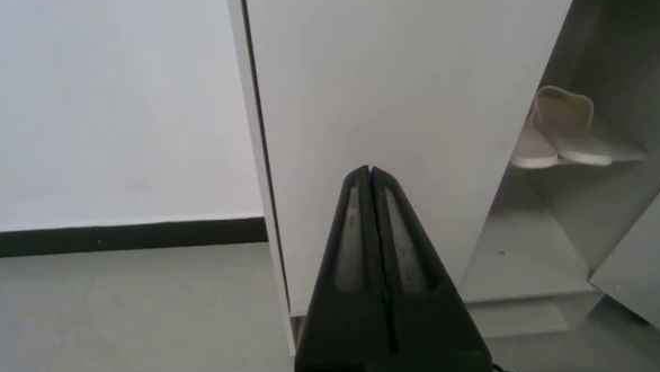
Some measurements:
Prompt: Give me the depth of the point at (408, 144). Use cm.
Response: It's about 31.7cm away.

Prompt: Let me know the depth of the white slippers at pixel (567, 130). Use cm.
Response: About 46.8cm from the camera.

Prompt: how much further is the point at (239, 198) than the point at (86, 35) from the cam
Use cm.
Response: 20.1cm.

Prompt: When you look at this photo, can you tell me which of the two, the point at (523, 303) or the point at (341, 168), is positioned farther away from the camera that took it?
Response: The point at (523, 303), by depth.

